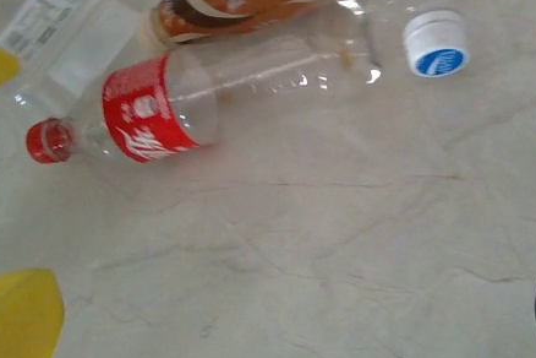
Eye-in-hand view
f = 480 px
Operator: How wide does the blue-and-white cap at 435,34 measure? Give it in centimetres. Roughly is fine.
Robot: The blue-and-white cap at 435,34 has a width of 3 centimetres.
